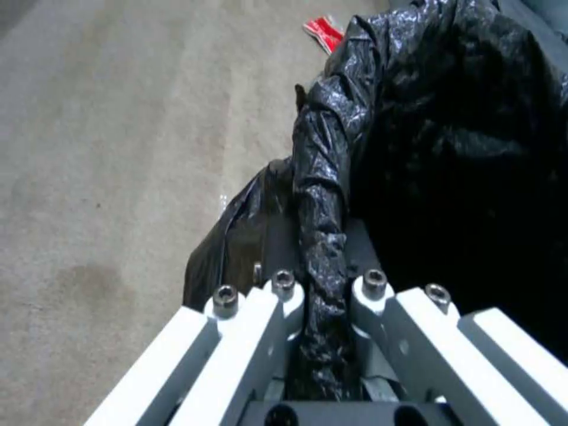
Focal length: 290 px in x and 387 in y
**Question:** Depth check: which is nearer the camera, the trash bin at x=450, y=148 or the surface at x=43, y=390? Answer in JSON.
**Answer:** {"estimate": "trash bin at x=450, y=148"}

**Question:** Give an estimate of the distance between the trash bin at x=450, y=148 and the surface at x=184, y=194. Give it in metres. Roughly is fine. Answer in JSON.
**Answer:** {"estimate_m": 0.49}

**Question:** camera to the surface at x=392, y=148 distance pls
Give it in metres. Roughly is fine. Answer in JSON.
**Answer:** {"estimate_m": 0.18}

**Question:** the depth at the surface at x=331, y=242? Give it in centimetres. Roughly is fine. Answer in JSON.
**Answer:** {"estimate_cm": 10}

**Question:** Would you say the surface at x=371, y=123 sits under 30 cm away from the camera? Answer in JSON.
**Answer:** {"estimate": true}

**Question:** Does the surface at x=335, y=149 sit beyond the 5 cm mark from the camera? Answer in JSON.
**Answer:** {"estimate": true}

